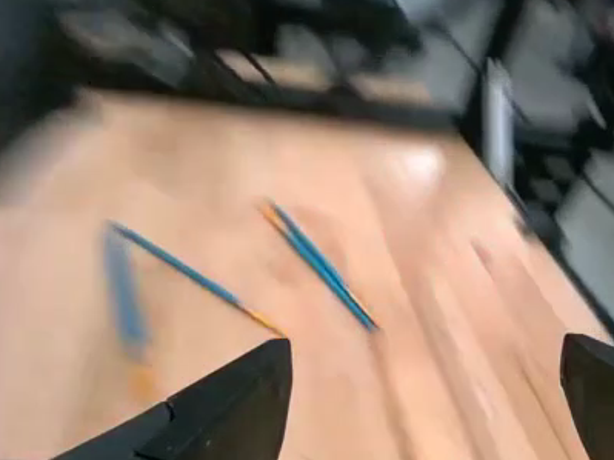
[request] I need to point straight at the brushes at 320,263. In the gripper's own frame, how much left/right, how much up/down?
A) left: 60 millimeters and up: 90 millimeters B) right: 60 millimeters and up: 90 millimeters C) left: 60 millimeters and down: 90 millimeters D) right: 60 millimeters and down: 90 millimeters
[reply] C
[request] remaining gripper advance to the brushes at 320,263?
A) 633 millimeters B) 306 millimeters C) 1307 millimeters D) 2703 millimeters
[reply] B
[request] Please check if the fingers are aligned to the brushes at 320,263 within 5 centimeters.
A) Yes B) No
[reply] B
